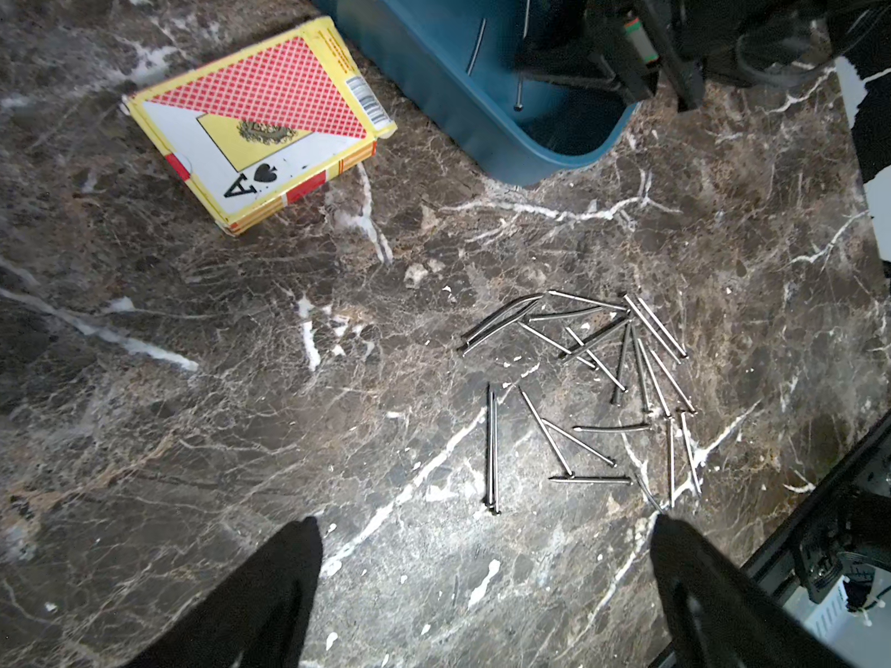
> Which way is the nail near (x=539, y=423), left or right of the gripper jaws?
right
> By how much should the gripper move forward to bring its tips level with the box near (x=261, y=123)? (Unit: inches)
6.0
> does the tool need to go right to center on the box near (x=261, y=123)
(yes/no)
no
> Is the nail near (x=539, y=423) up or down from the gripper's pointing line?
down
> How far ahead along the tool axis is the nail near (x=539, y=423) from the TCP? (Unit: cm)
14.7
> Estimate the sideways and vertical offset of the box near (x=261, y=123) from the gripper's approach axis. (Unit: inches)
4.5 left, 3.4 up
